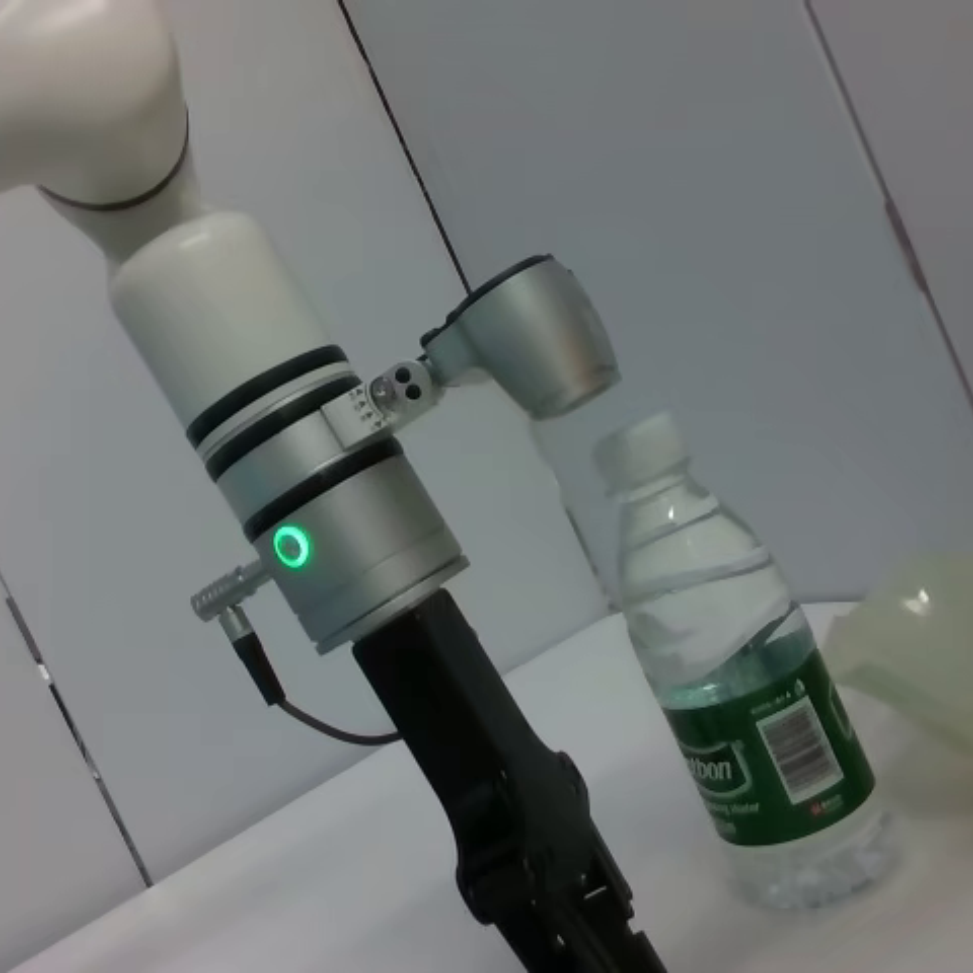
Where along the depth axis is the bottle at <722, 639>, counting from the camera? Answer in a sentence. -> The distance between the lens and the bottle at <722, 639> is 0.412 meters.
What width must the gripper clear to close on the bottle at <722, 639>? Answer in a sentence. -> The real-world width of the bottle at <722, 639> is close to 0.057 meters.
